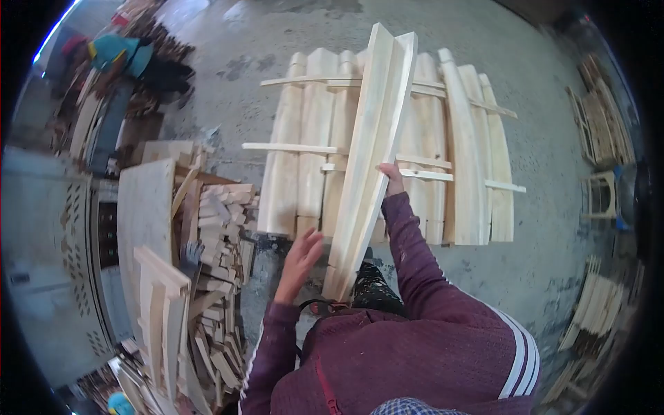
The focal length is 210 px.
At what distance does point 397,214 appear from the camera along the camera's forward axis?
419 mm

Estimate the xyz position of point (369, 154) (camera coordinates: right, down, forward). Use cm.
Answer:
(9.4, -11.6, 43.5)

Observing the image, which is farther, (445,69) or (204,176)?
(204,176)

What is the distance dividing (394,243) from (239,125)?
143.8cm

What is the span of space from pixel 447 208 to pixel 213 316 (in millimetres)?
1090

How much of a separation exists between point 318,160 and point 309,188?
0.309 feet

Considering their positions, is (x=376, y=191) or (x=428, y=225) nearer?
(x=376, y=191)

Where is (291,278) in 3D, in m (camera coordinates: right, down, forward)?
(-0.062, 0.125, 0.371)

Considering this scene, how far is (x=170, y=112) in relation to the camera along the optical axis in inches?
57.21

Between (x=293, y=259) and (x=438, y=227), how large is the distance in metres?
0.477

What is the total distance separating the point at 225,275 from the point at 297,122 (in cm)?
74.0

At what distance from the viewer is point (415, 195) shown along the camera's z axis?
618mm

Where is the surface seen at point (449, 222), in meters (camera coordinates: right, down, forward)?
(0.413, 0.042, 0.626)

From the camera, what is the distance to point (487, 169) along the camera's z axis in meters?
0.584

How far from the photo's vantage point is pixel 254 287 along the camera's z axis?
1.368 meters

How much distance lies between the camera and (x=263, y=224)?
0.673 meters

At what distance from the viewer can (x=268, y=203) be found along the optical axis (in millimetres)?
662

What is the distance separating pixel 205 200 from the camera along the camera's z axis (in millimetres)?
916

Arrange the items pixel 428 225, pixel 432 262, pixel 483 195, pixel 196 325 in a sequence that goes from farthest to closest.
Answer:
pixel 196 325, pixel 428 225, pixel 483 195, pixel 432 262

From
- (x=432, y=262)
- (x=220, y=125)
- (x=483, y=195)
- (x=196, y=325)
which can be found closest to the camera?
(x=432, y=262)

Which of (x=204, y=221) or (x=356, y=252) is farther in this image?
(x=204, y=221)

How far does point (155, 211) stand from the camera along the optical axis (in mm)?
598

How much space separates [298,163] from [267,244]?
0.836 metres
